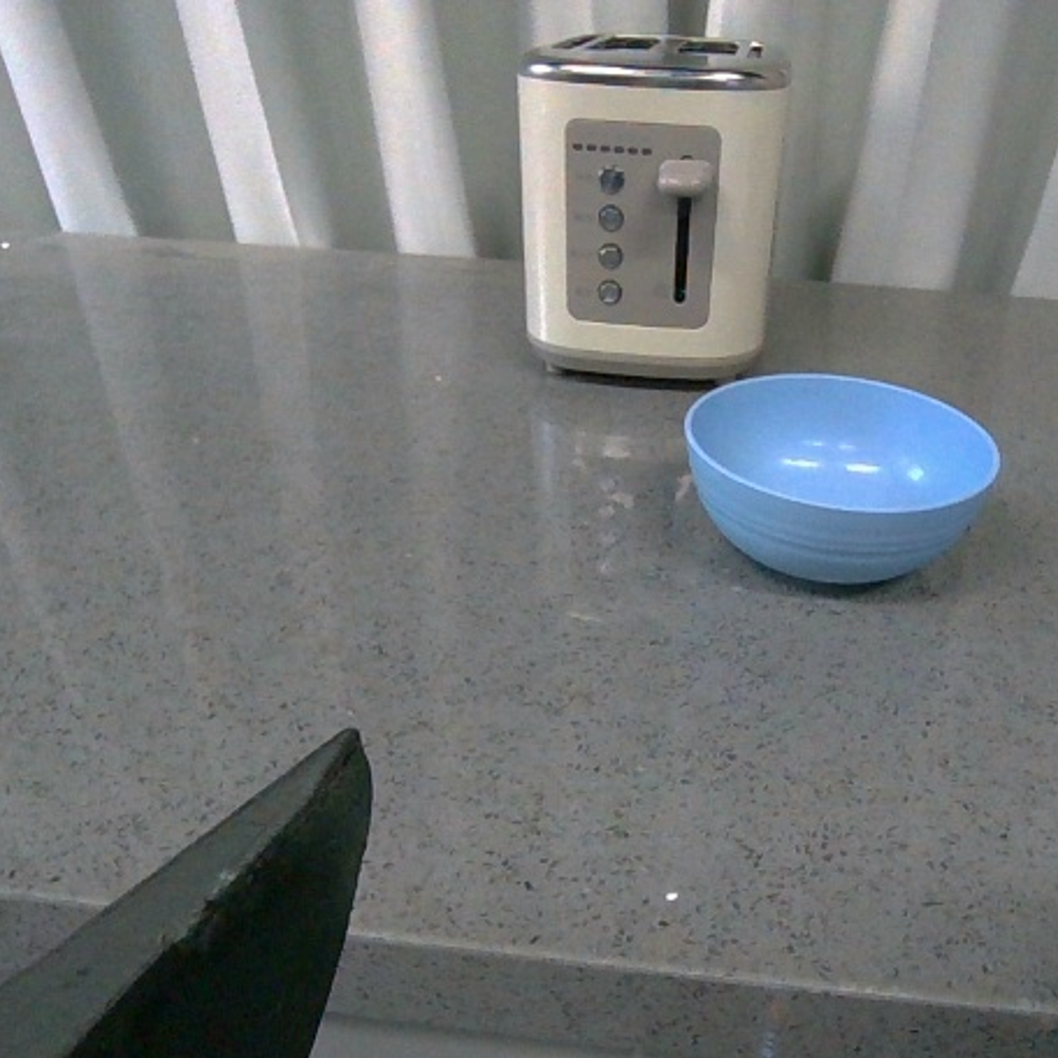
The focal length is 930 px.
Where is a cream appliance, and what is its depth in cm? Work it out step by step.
Location: (653, 133)
Edges: (522, 200), (773, 211)
Size in pixels = √((773 - 522)² + (211 - 200)²) = 251 px
Physical size ≈ 14.2 cm
Distance from the camera = focal length · physical size / size in pixels = 930 · 14.2 / 251 = 52.6 cm
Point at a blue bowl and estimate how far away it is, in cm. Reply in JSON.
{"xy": [838, 476], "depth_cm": 45.6}
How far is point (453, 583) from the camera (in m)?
0.388
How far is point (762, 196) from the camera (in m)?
0.514
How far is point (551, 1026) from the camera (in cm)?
25.7
